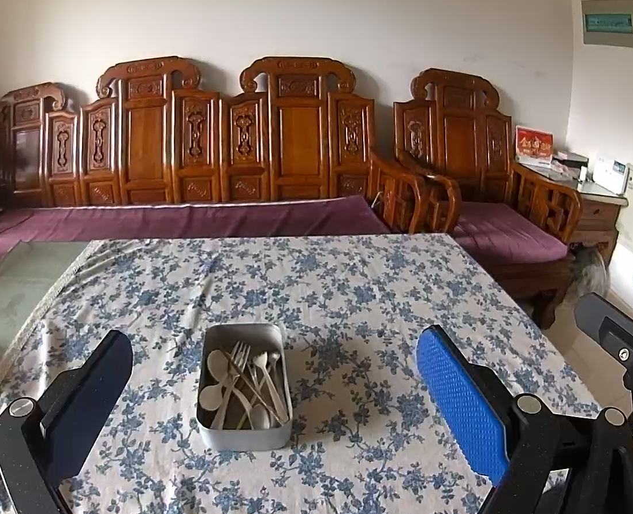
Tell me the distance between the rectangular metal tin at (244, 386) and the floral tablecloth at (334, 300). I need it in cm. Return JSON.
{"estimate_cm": 29.1}

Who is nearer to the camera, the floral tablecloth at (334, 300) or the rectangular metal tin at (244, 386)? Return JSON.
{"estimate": "rectangular metal tin"}

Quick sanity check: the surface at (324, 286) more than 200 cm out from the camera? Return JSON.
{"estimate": false}

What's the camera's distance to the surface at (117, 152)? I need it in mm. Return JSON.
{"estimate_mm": 1406}

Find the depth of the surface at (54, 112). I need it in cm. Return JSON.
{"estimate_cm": 129.4}

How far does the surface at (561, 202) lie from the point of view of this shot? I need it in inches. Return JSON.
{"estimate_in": 52.3}

